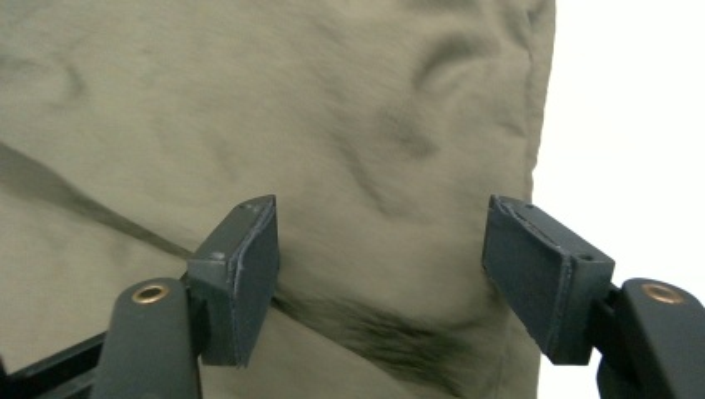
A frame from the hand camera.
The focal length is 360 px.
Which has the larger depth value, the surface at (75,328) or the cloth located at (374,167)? That would be the cloth located at (374,167).
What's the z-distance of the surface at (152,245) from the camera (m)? Roughly 0.138 meters from the viewpoint.
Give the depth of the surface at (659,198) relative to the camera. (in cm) That's 15.4 centimeters.
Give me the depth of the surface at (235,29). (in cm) Around 18.2 centimeters.
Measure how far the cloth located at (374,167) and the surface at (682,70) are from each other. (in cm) The distance is about 16.4 centimeters.
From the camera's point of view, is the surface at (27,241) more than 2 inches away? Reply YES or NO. YES
